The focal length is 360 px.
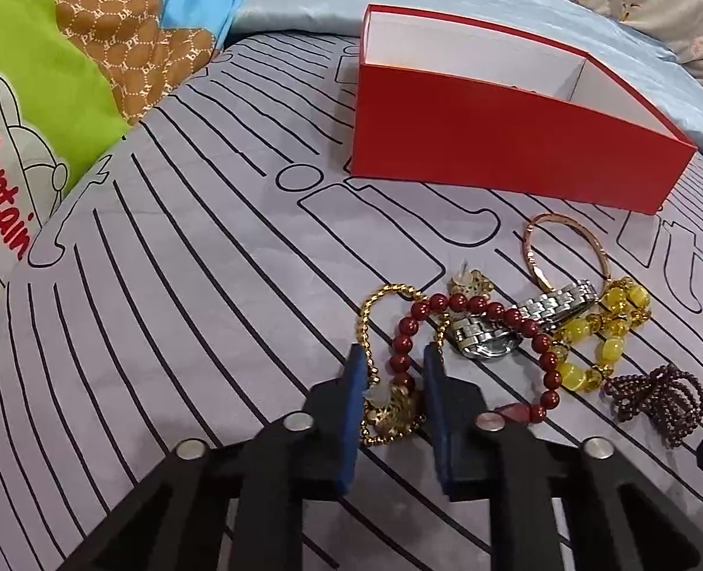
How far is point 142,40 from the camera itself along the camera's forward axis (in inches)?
10.89

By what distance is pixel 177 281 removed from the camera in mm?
148

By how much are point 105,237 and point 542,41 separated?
1.270 ft

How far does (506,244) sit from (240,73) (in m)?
0.273

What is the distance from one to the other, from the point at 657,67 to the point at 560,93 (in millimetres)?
711

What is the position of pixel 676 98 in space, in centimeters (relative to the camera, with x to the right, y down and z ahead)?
(54.5, -31.2, 35.6)

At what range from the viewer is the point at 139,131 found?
0.216 meters

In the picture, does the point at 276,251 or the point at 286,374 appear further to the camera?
the point at 276,251

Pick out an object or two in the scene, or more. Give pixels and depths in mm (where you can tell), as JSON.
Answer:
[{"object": "open red box", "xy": [510, 144], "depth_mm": 166}, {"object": "watch", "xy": [479, 336], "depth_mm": 134}, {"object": "bed sheet", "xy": [189, 290], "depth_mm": 146}, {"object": "gold bead chain", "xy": [365, 330]}, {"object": "red bead bracelet", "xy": [470, 304]}]

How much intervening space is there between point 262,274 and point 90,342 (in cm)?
8.7

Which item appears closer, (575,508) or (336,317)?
(575,508)

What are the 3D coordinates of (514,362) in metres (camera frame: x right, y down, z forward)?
(0.066, 0.033, 0.135)

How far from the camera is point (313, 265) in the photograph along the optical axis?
15.7cm

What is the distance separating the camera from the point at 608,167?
168 millimetres

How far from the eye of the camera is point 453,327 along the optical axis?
138mm

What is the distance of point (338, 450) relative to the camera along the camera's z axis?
74mm

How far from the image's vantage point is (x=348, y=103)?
0.246m

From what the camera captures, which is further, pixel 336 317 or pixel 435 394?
pixel 336 317
